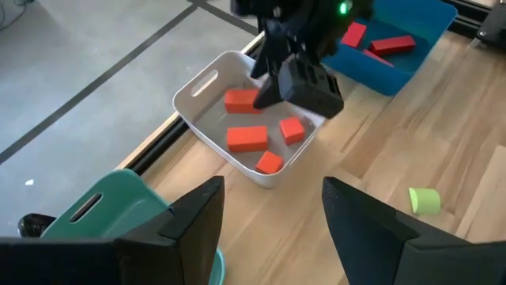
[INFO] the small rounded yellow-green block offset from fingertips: right by 0.217 m / down by 0.128 m / forward by 0.198 m
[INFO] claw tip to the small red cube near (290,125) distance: 0.289 m
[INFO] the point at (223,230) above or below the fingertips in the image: below
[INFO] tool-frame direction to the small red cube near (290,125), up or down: down
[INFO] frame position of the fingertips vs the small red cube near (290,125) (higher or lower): lower
